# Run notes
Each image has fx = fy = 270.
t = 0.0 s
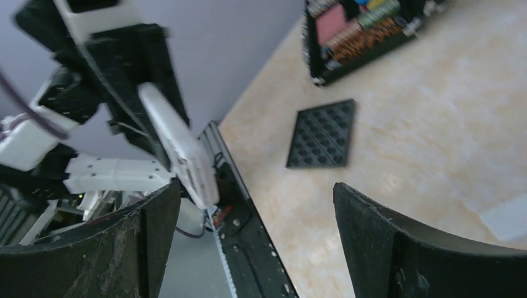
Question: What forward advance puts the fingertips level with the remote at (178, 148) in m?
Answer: approximately 0.031 meters

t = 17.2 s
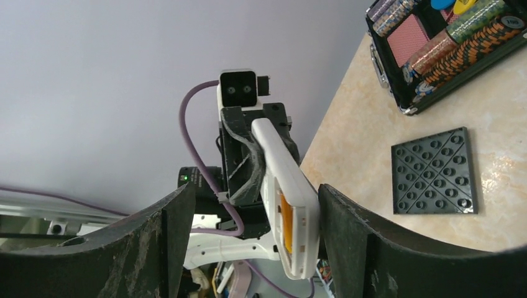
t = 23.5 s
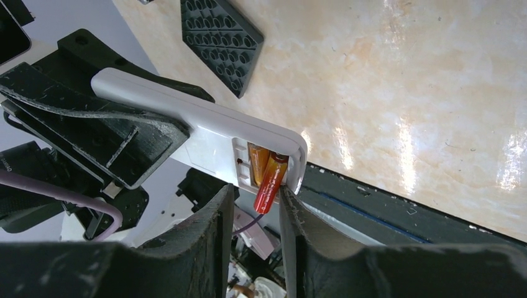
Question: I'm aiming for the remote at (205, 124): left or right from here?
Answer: left

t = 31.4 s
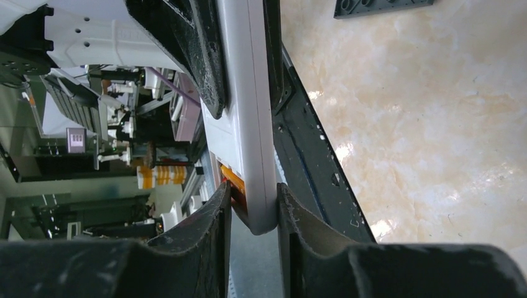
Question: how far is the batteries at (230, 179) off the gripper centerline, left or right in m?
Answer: left 0.012 meters

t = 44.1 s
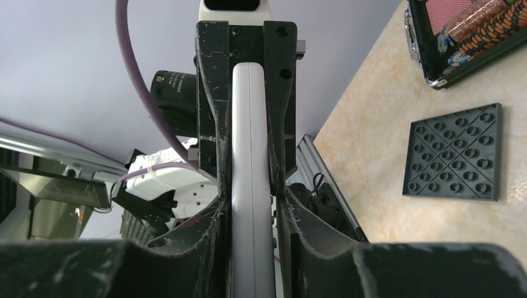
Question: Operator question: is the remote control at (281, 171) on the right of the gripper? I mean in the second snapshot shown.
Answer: yes

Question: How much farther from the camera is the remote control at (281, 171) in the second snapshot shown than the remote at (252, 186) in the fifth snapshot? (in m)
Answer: 0.036 meters

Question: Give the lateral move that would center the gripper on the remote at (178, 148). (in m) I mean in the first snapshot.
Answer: left 0.050 meters

